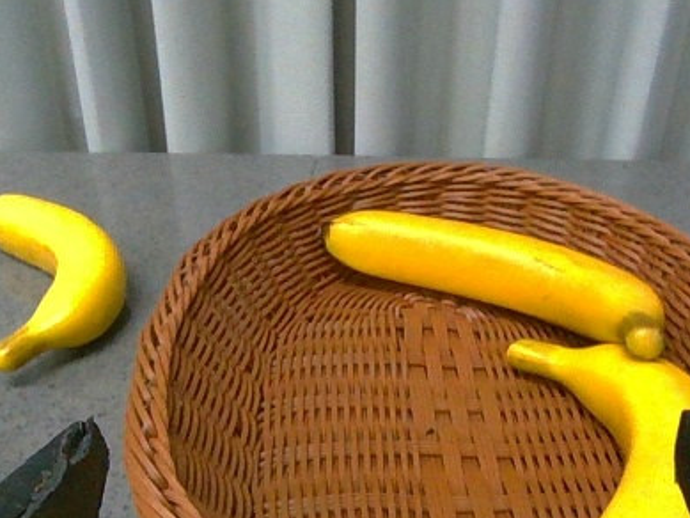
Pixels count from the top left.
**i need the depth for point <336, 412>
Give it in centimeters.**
31.5 centimeters from the camera.

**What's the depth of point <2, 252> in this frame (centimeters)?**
46.2 centimeters.

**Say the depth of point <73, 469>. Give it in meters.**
Somewhere near 0.087 meters.

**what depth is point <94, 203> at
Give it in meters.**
Depth: 0.538 meters.

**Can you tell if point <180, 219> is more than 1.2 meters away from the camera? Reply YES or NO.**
NO

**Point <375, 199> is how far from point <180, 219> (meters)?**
Straight line: 0.172 meters.

